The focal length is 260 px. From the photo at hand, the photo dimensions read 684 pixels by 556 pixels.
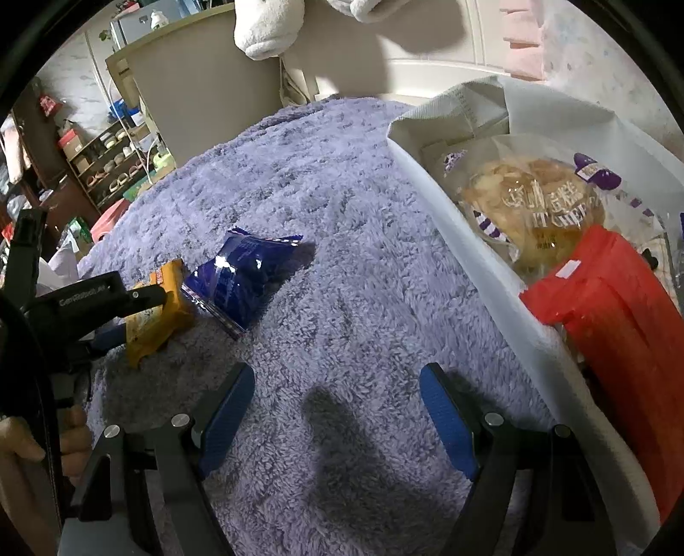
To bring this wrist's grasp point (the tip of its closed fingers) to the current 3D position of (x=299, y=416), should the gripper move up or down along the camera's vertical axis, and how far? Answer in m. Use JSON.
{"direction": "down", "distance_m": 0.024}

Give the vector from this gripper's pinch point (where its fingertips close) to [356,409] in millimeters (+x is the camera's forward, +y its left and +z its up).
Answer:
(-9, -8, -18)

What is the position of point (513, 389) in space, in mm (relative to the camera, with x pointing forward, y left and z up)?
(103, -86, -45)

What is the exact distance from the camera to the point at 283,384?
0.137 m

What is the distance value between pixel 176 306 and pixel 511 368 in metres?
0.226

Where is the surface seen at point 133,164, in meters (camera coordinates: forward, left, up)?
(1.511, 1.747, 1.137)

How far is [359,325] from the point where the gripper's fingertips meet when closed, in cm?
3.0

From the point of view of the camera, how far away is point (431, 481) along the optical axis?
89mm

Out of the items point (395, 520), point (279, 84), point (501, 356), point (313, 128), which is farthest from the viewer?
point (279, 84)

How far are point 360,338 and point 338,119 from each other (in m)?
0.360

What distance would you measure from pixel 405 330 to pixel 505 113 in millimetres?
181

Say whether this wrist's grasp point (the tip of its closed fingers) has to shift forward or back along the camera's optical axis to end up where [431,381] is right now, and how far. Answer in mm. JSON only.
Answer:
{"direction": "back", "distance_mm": 31}

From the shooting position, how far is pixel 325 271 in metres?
0.177

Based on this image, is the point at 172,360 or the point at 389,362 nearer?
the point at 389,362

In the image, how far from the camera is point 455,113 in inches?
5.19

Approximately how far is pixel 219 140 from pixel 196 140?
60 millimetres

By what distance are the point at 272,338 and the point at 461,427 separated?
0.390ft

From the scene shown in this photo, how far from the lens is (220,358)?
0.158m

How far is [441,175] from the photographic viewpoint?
0.124 m

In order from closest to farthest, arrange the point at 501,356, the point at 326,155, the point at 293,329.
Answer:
the point at 501,356
the point at 293,329
the point at 326,155

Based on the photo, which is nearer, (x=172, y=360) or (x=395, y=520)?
(x=395, y=520)

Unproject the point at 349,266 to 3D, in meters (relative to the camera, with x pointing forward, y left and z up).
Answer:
(0.174, -0.008, 0.021)

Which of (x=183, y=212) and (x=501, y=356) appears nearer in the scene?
(x=501, y=356)

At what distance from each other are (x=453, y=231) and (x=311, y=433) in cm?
11.0

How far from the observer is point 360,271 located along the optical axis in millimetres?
169

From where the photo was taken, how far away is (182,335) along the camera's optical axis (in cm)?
17.8

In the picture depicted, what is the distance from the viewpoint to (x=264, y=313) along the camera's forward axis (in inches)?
6.66
